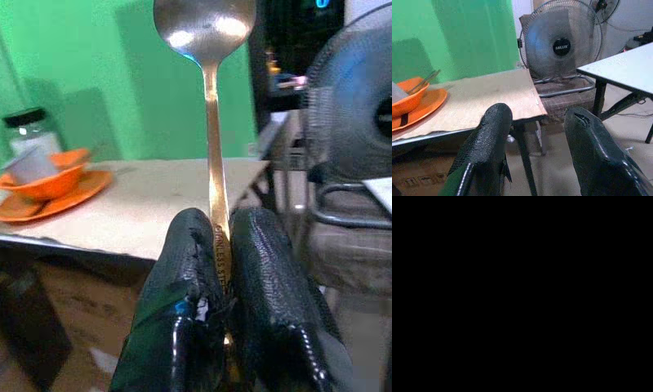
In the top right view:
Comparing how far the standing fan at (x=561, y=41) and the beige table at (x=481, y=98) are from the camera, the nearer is the beige table.
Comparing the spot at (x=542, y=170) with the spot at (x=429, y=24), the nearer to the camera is the spot at (x=429, y=24).
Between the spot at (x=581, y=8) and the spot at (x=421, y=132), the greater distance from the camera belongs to the spot at (x=581, y=8).
